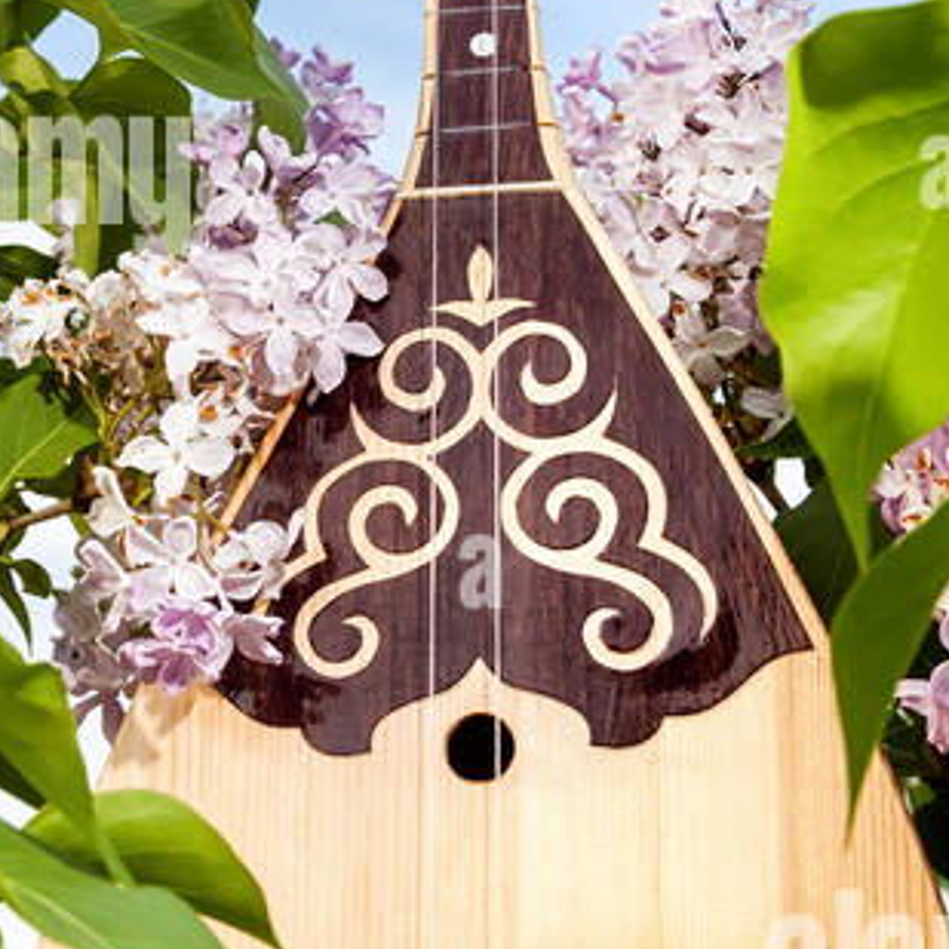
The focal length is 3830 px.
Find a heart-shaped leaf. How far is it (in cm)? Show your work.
Pixel: (892, 234)
Endpoints: (861, 542), (904, 10)
Size in pixels = √((904 − 861)² + (542 − 10)²) = 534 px
Physical size ≈ 9.4 cm
Depth = focal length × physical size ÷ size in pixels = 3830 × 9.4 ÷ 534 = 67.4 cm
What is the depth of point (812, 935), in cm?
92.3
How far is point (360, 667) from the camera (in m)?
0.989
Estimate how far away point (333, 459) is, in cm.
101.1
